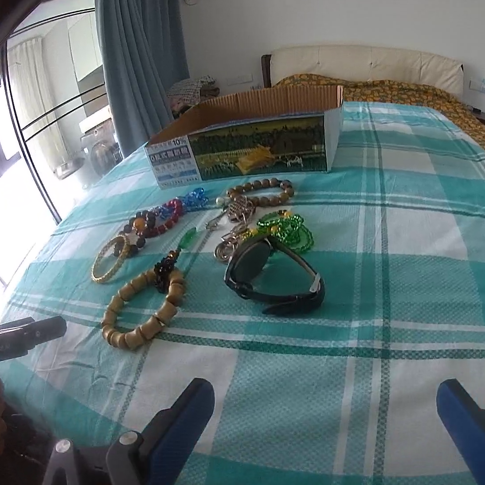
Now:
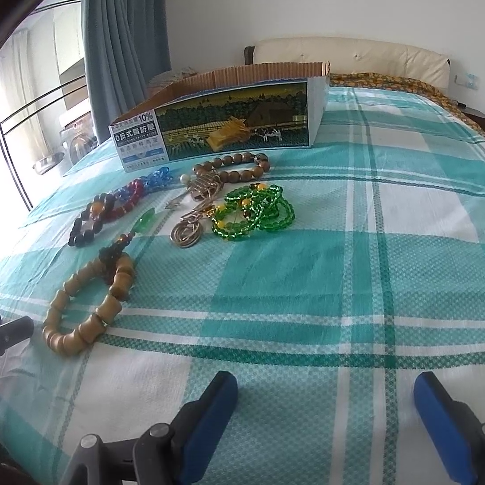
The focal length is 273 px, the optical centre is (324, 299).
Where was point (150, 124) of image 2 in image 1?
[184, 148]
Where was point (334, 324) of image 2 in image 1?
[346, 326]
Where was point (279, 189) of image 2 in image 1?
[301, 219]
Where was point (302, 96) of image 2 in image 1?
[319, 128]
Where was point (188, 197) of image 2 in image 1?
[225, 219]
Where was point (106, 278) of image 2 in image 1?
[160, 287]
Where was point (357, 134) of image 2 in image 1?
[370, 157]
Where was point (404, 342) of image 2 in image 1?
[396, 340]
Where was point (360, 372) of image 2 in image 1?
[363, 360]
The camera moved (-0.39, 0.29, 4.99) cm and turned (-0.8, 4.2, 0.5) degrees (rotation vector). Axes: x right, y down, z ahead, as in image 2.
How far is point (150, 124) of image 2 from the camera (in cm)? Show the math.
In image 1: (184, 148)
Lens distortion: too large to triangulate
Estimated depth ≈ 23.1 cm
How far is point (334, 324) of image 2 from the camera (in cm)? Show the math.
In image 1: (346, 326)
Lens distortion: small
With the camera's turn undone = (346, 326) rotated by (0.8, -4.2, -0.5) degrees = (326, 322)
Shift in x = 326 − 334 = -8 px, too small to triangulate
Estimated depth ≈ 13.8 cm
